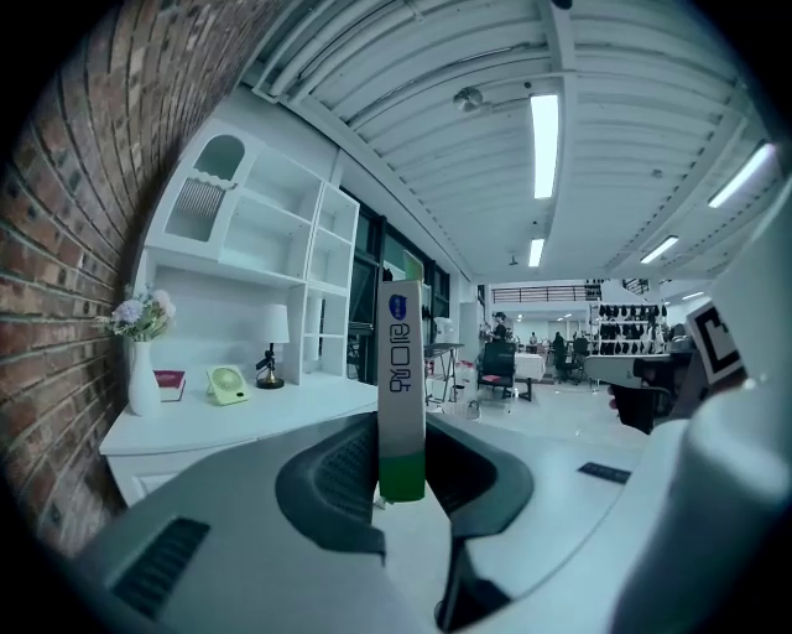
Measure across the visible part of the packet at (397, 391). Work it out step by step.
Physical span ≈ 2.4 cm
Endpoints: (378, 391), (425, 391)
Span in pixels = 425 - 378 = 47 px
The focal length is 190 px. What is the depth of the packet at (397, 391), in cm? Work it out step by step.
Depth = focal length * physical span / span in pixels = 190 * 2.4 / 47 = 9.7 cm
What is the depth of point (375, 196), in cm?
197.4
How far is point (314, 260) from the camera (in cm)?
117.0
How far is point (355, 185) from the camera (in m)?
1.786
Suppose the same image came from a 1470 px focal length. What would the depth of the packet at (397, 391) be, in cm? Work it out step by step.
Depth = focal length * physical span / span in pixels = 1470 * 2.4 / 47 = 75.1 cm
